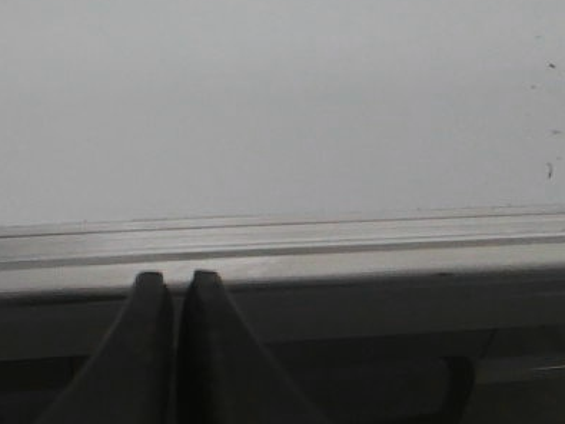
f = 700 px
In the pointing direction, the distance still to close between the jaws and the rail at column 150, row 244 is 2.4 in.
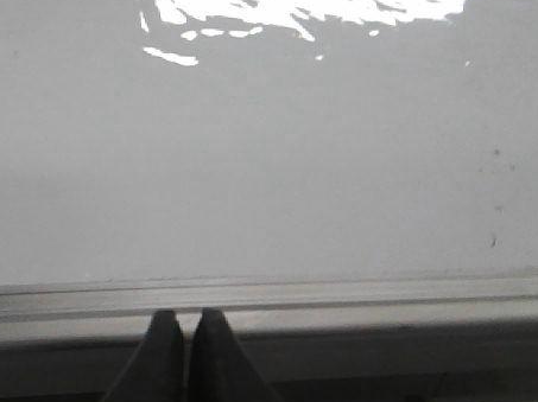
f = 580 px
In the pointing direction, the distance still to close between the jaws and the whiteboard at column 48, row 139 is 3.2 in.
